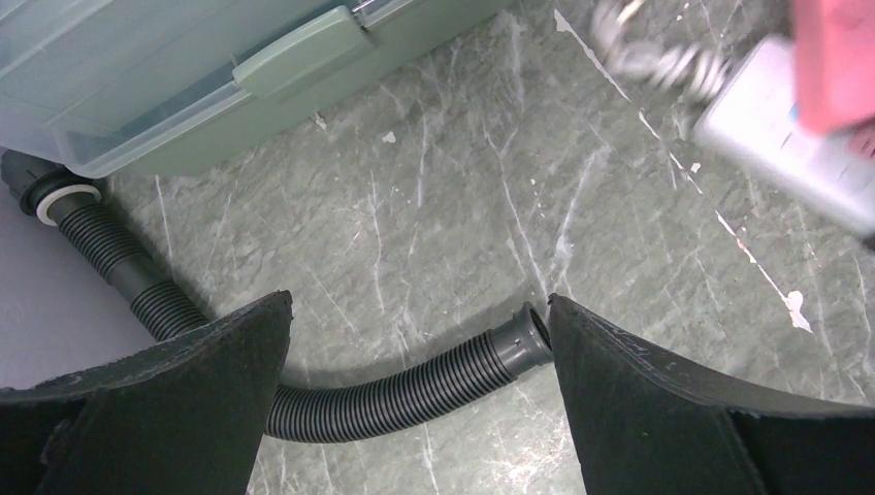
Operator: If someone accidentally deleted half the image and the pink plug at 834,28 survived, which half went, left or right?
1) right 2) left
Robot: 2)
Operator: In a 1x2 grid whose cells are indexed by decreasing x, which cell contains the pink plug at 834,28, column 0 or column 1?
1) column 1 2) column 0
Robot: 2)
